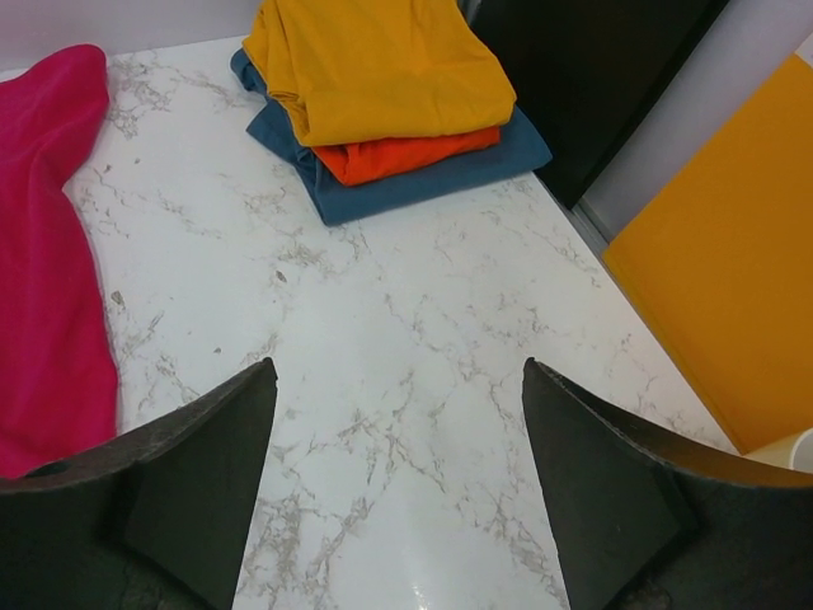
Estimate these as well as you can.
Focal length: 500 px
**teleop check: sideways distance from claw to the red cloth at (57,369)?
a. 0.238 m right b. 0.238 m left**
b

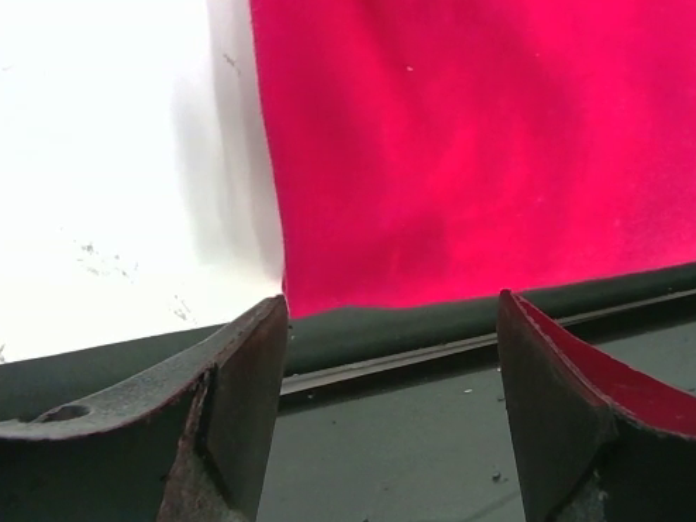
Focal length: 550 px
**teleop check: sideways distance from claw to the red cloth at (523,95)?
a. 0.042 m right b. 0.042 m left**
a

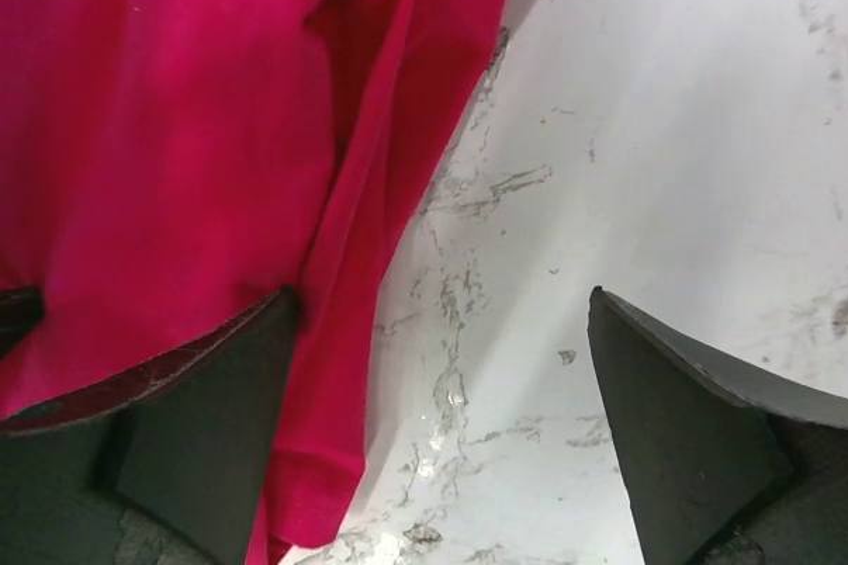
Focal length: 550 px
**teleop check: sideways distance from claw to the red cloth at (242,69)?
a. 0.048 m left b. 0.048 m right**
a

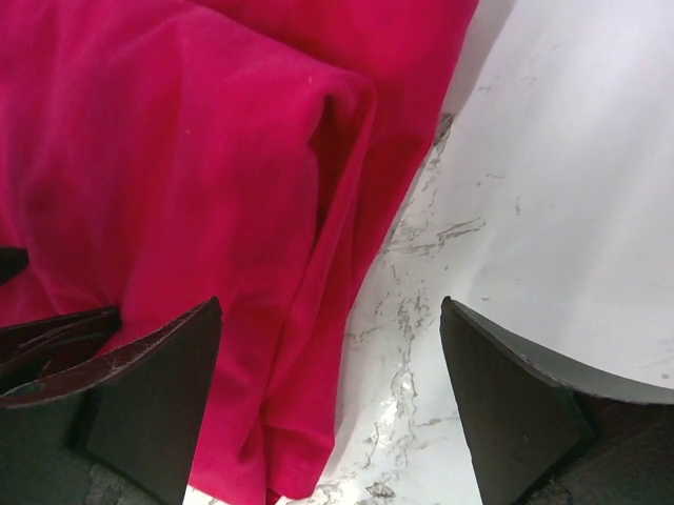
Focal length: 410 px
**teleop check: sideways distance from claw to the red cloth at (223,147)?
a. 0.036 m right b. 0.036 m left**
b

